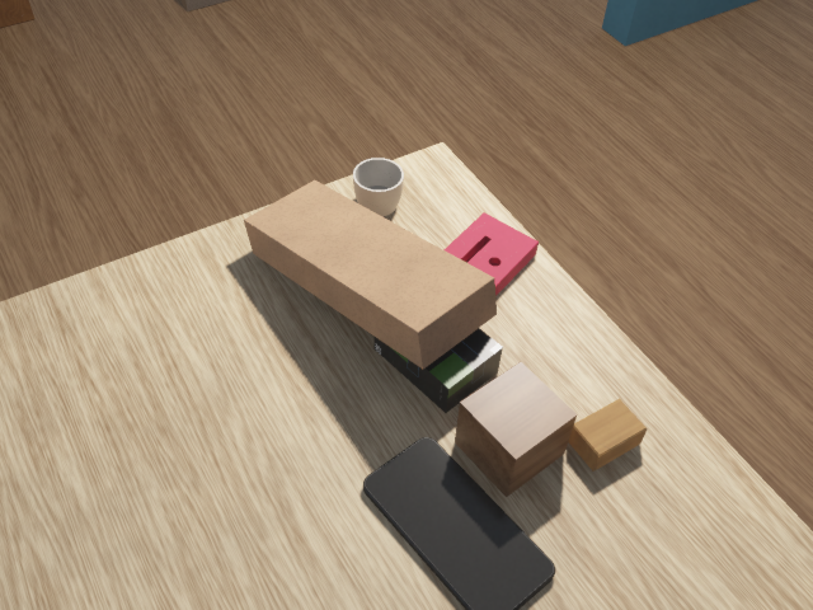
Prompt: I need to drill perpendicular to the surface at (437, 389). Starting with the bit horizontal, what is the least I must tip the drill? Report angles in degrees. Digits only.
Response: 1

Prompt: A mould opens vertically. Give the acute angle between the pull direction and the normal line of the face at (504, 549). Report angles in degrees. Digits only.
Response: 0

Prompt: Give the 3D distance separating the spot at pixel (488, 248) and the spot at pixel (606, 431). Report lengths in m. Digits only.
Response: 0.220

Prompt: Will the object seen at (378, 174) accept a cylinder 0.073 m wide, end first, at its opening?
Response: no

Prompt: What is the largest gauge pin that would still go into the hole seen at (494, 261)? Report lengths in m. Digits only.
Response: 0.012

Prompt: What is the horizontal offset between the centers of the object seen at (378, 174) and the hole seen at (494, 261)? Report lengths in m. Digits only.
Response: 0.145

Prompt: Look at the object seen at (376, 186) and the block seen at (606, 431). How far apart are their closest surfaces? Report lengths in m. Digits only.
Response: 0.293

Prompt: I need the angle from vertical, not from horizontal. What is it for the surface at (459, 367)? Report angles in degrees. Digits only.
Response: 90

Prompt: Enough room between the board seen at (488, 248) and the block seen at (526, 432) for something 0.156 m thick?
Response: no

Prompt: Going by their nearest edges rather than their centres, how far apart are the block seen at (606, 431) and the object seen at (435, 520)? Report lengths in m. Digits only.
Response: 0.081

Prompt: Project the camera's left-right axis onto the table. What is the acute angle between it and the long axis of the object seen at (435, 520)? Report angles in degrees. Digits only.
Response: 50

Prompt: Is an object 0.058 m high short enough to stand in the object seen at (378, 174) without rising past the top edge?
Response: no

